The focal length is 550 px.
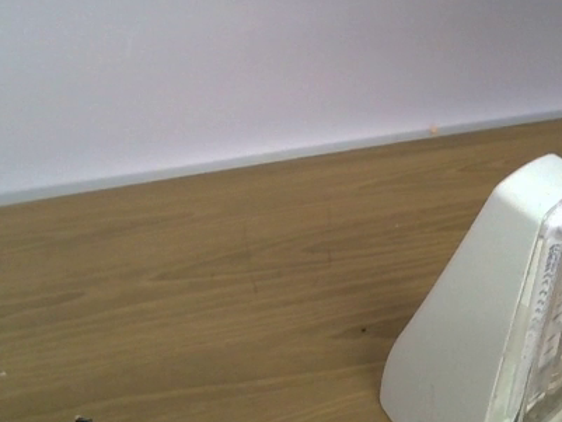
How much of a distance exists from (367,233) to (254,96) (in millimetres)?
178

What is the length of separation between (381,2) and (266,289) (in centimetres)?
27.6

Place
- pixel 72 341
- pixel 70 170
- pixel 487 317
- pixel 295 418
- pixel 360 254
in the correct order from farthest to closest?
1. pixel 70 170
2. pixel 360 254
3. pixel 72 341
4. pixel 295 418
5. pixel 487 317

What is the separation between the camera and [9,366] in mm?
406

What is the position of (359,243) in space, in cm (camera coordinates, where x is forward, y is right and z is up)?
(46.3, 6.7, -2.7)

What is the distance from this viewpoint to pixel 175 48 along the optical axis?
1.649 feet

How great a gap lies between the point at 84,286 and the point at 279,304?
0.16 m

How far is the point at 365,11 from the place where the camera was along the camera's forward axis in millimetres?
503

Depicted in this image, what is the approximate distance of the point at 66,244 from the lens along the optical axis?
49.5 cm

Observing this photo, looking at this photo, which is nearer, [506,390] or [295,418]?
[506,390]

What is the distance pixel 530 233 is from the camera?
19.9cm

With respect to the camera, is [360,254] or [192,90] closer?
[360,254]

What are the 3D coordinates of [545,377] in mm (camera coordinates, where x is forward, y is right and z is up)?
(244, 126, -79)

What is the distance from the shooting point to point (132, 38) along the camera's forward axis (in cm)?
49.1

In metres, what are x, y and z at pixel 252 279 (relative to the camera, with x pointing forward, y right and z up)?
(0.444, -0.022, -0.055)

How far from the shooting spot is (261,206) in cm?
50.7

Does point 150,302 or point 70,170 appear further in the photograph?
point 70,170

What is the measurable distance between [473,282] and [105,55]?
38.9cm

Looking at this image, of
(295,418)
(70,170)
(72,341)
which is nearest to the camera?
(295,418)

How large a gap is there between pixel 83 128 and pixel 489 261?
0.43 meters

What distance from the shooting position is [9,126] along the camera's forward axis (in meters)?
0.53

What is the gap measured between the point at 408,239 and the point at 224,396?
0.20 metres

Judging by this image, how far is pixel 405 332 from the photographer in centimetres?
29.6
